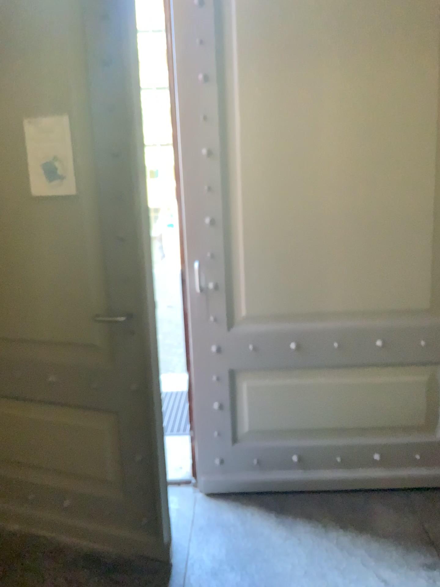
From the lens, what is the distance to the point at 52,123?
1870 millimetres

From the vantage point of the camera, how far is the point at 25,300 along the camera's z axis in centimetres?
211

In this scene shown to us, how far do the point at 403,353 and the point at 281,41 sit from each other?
4.94 feet

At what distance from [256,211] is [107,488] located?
4.53 feet

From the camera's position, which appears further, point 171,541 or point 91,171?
point 171,541

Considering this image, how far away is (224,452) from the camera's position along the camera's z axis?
249 centimetres

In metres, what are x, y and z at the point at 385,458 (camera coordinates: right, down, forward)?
(0.82, 0.85, 2.45)

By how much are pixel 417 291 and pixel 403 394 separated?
1.67ft

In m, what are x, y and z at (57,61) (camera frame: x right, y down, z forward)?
(-0.59, -0.82, 1.82)

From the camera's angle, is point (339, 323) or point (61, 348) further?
point (339, 323)

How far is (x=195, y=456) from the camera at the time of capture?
2.54 meters

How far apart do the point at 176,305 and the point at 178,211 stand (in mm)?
447

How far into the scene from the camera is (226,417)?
8.04 ft

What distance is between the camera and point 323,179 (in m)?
2.21

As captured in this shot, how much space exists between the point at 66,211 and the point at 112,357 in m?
0.61

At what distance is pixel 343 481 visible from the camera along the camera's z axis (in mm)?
2457

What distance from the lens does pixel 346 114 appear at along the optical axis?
2152mm

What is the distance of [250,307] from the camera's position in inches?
92.1

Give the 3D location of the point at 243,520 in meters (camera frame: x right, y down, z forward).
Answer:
(0.11, 1.07, 2.27)

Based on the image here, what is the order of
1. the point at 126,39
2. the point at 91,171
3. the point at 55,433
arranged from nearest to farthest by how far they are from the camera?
the point at 126,39 < the point at 91,171 < the point at 55,433

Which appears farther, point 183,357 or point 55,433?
point 183,357

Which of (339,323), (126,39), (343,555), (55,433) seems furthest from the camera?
(339,323)

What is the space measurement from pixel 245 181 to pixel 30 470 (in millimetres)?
1648
